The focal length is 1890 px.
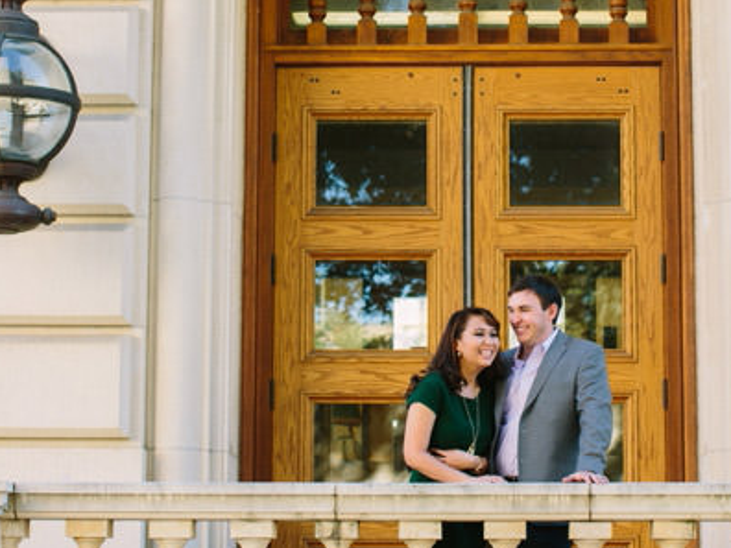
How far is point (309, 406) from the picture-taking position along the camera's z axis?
8304mm

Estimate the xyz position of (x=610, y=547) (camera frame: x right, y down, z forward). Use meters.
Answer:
(1.04, 1.16, 8.12)

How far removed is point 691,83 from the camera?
824 centimetres

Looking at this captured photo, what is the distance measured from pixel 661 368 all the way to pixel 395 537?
4.46ft

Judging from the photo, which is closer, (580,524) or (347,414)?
(580,524)

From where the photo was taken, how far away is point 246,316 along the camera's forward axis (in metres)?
8.20

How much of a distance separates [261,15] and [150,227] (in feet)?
3.78

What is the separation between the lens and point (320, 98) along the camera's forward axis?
27.7 ft

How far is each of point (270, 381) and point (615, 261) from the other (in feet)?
5.26

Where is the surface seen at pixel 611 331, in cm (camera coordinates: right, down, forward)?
(108, 25, 829)

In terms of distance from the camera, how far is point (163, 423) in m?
7.79

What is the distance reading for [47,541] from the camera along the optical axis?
7.61 m

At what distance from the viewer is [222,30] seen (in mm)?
8099

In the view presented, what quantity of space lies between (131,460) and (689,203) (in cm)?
261

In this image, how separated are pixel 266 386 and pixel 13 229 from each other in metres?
1.36

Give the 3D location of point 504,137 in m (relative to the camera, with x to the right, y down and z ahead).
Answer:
(0.62, -0.61, 8.38)

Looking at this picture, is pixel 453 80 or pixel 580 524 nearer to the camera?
pixel 580 524

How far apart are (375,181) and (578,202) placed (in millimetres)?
905

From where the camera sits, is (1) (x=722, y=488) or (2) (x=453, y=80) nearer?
(1) (x=722, y=488)

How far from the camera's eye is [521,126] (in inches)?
331

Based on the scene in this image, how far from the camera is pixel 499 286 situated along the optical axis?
8300 mm
